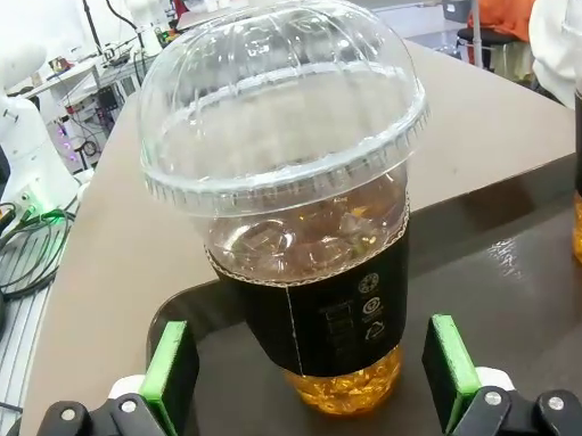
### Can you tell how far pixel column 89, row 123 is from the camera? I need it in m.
Roughly 2.826 m from the viewpoint.

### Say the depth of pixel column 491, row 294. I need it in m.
Estimated at 0.226 m.

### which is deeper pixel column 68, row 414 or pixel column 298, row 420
Pixel column 298, row 420.

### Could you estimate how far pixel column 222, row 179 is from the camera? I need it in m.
Estimated at 0.085 m.

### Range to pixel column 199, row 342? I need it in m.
That's 0.251 m.

